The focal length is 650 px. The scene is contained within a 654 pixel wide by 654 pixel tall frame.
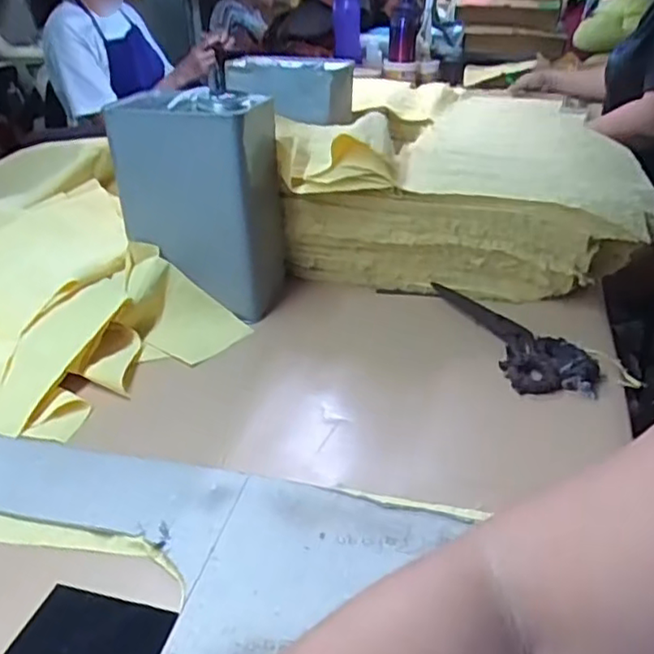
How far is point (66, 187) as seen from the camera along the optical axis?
0.91m

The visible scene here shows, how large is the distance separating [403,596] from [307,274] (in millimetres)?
544

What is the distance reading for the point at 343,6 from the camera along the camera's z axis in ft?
5.52

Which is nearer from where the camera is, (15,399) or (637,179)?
(15,399)

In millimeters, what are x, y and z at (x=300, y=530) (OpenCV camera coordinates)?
(-19, 144, 458)

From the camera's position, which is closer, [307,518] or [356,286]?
[307,518]

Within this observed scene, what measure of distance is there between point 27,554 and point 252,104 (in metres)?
0.46

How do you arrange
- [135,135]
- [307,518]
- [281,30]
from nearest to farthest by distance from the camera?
[307,518] < [135,135] < [281,30]

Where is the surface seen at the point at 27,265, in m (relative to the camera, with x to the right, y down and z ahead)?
(-0.330, -0.067, 0.712)

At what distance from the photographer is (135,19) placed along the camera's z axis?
164.7 centimetres

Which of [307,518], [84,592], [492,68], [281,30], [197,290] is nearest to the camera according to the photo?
[84,592]

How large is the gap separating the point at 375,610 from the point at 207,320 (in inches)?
18.57

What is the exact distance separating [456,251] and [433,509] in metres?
0.33

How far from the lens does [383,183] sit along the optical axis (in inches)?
26.81

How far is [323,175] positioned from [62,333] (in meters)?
0.31

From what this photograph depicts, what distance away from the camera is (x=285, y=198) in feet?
2.38

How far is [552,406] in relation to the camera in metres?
0.59

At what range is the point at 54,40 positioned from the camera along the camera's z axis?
4.720ft

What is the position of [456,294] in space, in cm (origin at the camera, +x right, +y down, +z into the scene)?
(14.8, -3.7, 74.0)

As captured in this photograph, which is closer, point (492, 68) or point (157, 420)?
point (157, 420)

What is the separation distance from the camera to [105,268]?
709mm

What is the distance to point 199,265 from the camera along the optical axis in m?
0.69

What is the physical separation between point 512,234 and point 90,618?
0.52 meters
